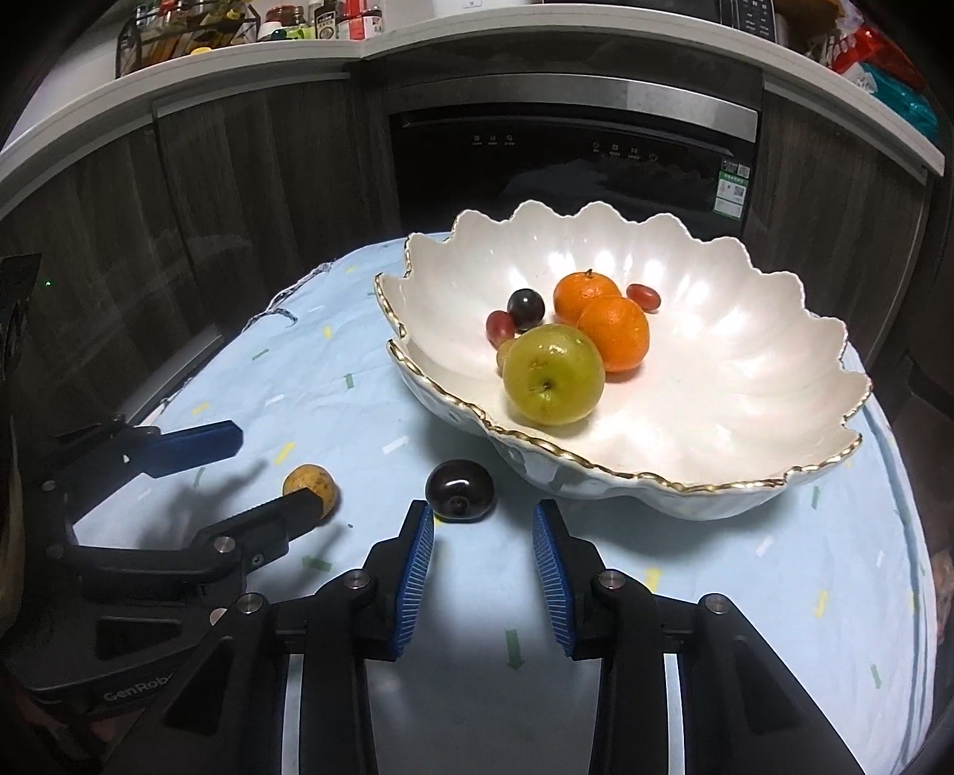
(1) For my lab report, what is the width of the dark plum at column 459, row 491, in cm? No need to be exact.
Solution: roughly 3 centimeters
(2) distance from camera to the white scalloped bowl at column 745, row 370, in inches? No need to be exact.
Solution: Depth: 8 inches.
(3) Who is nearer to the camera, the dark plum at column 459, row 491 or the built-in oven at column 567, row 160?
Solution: The dark plum, I think.
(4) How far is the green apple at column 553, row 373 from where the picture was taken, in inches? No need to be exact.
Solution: Somewhere near 6 inches.
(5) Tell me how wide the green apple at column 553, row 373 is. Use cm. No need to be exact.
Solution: Just about 5 centimeters.
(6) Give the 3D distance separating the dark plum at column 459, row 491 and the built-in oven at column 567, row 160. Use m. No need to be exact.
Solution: Close to 0.51 meters.
